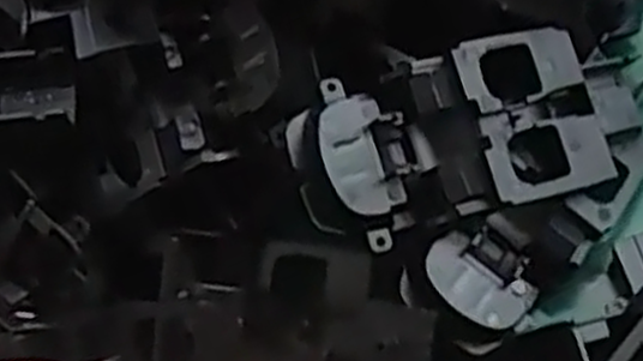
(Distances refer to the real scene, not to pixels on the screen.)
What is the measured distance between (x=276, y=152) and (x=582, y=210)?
83 mm

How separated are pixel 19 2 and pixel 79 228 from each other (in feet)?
0.222

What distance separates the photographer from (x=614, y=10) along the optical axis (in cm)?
27.8

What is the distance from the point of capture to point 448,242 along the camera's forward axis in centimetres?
24.1

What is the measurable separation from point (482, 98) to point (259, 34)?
5.9 cm

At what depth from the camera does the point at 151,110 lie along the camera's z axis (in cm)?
25.9

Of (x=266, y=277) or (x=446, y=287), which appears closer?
(x=446, y=287)

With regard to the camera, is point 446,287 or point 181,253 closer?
point 446,287

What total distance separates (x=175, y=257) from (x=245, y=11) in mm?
69

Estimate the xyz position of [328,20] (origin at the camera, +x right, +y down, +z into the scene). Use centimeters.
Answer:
(0.2, -4.0, 24.1)

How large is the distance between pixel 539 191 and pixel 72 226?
4.78 inches

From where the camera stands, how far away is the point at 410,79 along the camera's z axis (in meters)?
0.235

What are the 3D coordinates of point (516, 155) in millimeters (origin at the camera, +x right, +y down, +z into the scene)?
(52, -7, 247)

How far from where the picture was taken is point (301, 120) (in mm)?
235

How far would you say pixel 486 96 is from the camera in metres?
0.235

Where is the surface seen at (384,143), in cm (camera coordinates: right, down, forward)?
(1.6, -0.9, 23.7)

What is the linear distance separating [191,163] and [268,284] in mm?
39

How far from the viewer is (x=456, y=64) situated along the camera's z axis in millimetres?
236

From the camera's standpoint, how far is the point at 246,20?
0.241 m

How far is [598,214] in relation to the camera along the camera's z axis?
9.68 inches
